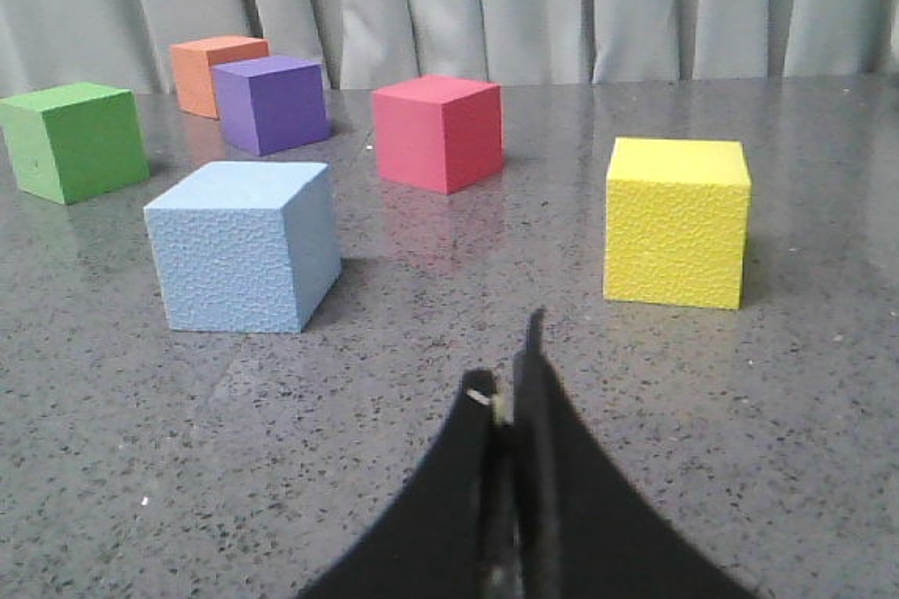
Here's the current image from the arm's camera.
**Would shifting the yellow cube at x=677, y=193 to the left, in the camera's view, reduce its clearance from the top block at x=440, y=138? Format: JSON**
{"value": "yes"}

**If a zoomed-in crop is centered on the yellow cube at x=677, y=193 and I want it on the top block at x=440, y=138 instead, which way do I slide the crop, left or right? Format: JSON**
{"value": "left"}

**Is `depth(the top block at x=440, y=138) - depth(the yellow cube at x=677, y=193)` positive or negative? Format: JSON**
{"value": "positive"}

